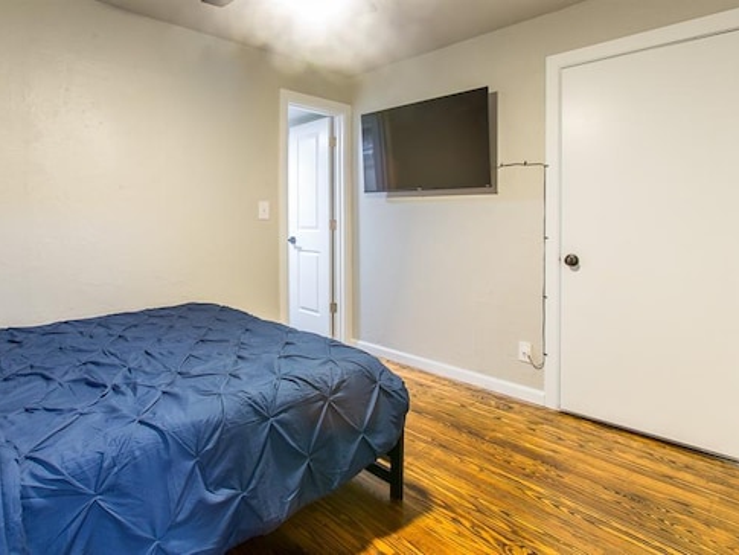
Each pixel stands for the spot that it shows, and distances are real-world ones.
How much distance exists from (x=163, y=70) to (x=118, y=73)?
29 centimetres

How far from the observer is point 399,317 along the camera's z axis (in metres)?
3.82

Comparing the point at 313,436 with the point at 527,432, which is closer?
the point at 313,436

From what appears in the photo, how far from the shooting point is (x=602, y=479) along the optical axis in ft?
7.29

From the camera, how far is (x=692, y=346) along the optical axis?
2.53 meters

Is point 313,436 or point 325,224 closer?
point 313,436

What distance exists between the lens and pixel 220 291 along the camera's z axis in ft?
10.6

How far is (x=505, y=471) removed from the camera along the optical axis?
224cm

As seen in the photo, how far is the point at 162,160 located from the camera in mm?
2874

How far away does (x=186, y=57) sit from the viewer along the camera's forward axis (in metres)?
2.96

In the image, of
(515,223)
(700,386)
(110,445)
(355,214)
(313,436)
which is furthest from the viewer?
(355,214)

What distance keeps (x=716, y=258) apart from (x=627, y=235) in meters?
0.39

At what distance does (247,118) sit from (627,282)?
99.3 inches

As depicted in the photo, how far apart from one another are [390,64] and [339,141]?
70cm

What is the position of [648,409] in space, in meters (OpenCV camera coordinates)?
(1.43, 0.68, 2.68)

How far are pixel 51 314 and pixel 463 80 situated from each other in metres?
2.88

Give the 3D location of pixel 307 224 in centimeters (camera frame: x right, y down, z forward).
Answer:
(-56, -47, 431)

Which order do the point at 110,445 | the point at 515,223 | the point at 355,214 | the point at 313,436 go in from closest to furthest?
the point at 110,445 → the point at 313,436 → the point at 515,223 → the point at 355,214

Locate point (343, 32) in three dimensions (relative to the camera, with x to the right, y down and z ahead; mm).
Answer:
(-169, -1532, 3064)

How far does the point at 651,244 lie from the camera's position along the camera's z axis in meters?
2.62

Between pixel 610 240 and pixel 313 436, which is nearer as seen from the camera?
pixel 313 436

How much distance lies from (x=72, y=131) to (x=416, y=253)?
2335 mm

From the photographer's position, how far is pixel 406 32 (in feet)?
10.2
